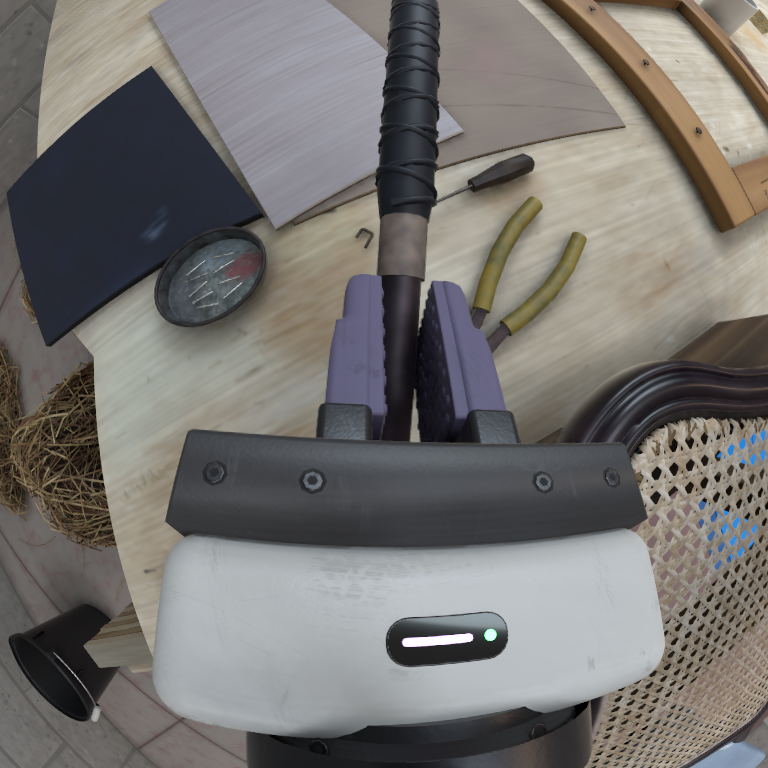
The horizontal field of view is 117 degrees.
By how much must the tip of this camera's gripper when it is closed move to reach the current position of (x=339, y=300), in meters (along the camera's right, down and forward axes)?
(-0.036, -0.036, 0.125)

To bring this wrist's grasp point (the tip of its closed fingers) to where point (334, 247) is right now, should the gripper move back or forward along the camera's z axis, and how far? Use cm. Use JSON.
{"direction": "forward", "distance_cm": 12.4}

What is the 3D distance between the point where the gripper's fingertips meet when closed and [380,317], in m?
0.029

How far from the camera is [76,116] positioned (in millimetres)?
255

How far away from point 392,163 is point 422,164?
10 mm

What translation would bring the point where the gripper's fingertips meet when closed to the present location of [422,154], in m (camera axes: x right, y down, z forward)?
(0.008, -0.059, -0.014)

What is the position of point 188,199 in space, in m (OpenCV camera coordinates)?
(-0.155, -0.147, 0.247)

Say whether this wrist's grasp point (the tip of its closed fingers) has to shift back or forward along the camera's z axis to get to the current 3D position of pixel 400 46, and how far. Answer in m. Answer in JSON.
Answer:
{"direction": "back", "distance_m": 0.021}

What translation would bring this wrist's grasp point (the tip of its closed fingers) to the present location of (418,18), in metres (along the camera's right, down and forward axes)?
(0.009, -0.132, -0.024)

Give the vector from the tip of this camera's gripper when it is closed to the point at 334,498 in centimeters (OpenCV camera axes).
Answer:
(-1.3, 4.1, -6.8)

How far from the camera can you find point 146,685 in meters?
0.704

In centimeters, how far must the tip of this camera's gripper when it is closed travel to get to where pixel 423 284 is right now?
13.4

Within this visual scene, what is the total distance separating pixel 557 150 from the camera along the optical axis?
0.817ft

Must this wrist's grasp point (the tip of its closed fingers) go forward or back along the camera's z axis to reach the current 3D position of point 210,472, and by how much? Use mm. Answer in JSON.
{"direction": "back", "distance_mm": 69}

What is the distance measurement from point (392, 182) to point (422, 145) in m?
0.019

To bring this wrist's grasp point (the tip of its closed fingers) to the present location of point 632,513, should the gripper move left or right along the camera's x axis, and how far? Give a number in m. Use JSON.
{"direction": "right", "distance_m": 0.046}

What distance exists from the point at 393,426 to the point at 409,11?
176 mm

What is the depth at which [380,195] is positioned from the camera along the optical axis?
0.401 ft

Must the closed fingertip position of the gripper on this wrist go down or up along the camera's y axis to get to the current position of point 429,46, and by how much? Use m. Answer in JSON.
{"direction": "up", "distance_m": 0.115}

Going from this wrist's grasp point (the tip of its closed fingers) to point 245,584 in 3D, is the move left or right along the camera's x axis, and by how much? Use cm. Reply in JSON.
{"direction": "left", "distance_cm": 2.6}
